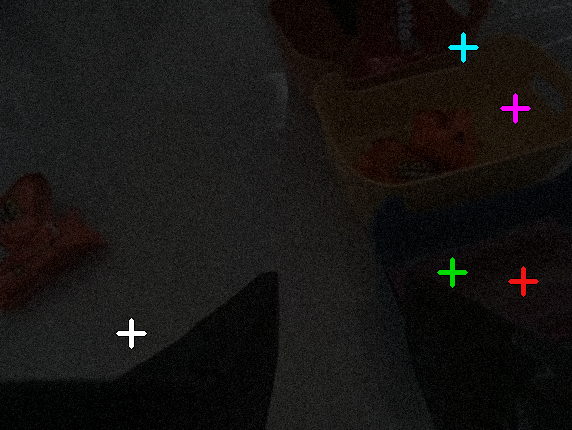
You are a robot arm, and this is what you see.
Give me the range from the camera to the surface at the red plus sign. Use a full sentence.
The range from the camera to the surface at the red plus sign is 22.3 centimeters.
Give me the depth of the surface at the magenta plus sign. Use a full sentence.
From where the picture was taken, the surface at the magenta plus sign is about 29.0 centimeters away.
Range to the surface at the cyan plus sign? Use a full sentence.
The distance from the camera to the surface at the cyan plus sign is 30.8 centimeters.
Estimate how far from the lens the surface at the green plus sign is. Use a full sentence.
In camera coordinates, the surface at the green plus sign has a depth of 23.5 centimeters.
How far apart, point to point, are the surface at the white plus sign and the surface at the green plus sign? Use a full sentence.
The straight-line distance between the surface at the white plus sign and the surface at the green plus sign is 18.8 centimeters.
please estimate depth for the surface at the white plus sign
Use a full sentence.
The surface at the white plus sign is at a depth of 25.0 centimeters.
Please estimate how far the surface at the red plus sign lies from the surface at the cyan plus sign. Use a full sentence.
The distance from the surface at the red plus sign to the surface at the cyan plus sign is 18.2 centimeters.
